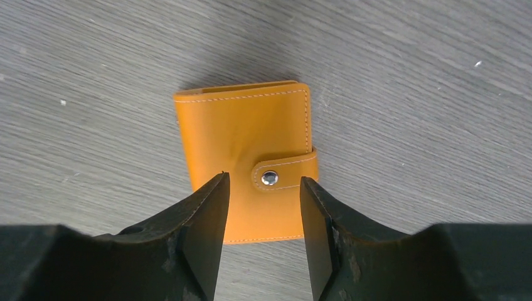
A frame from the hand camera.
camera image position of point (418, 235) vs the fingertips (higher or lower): Lower
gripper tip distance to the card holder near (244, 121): 1.4 inches
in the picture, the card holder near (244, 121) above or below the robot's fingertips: Above
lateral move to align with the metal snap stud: Right by 0.2 inches
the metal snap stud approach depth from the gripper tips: 0.3 inches
